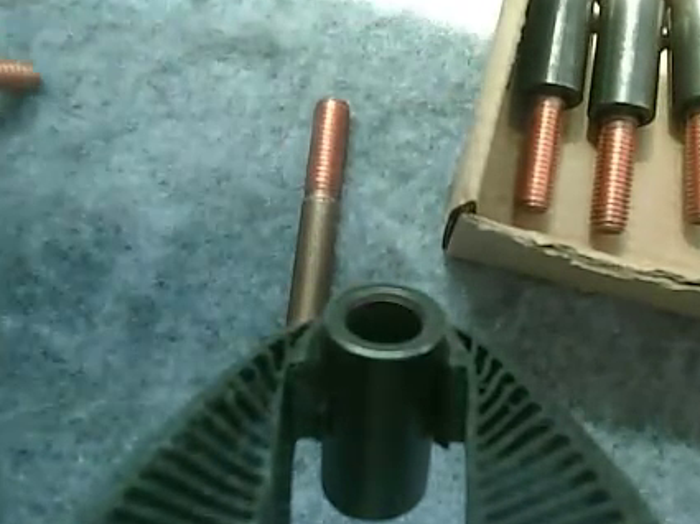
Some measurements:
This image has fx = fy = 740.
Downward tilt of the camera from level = 79°
